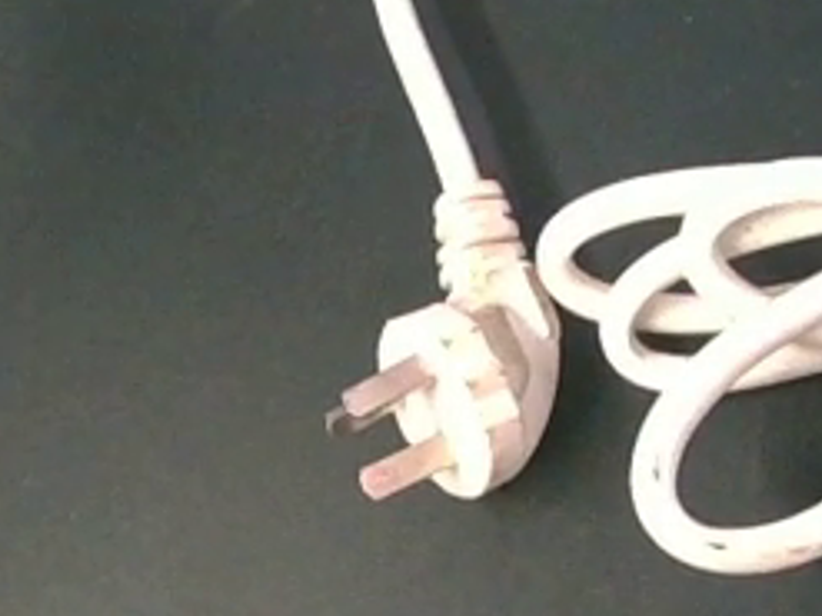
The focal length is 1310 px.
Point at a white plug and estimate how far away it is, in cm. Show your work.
Location: (464, 381)
Endpoints: (401, 491), (524, 255)
Size in the image = sqrt((524 - 401)**2 + (491 - 255)**2) = 266 px
True size ~ 4.8 cm
Depth = focal length * true size / size in the image = 1310 * 4.8 / 266 = 23.6 cm
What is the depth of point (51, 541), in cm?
27.6
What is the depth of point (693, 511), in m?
0.23
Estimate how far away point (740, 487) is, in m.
0.23
